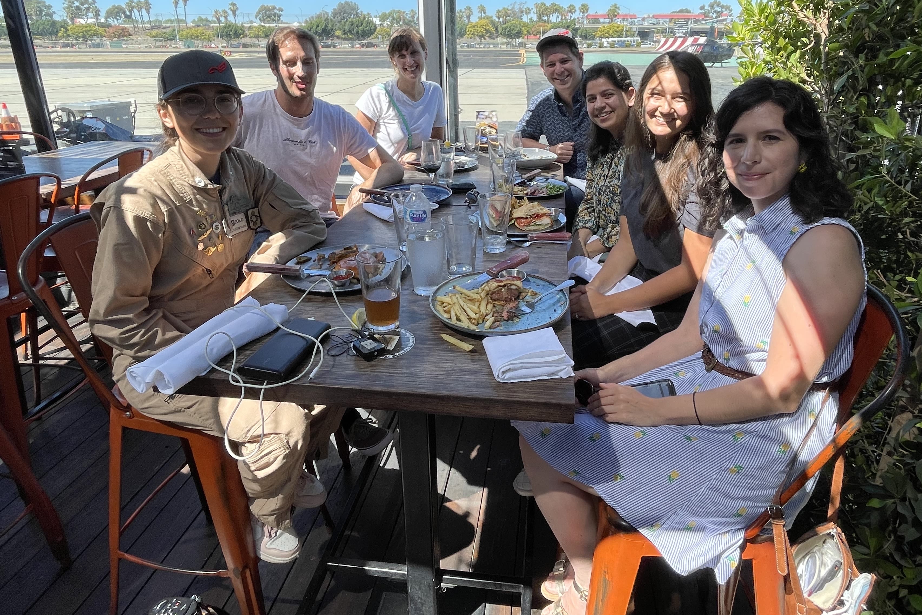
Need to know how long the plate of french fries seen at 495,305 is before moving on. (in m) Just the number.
0.26

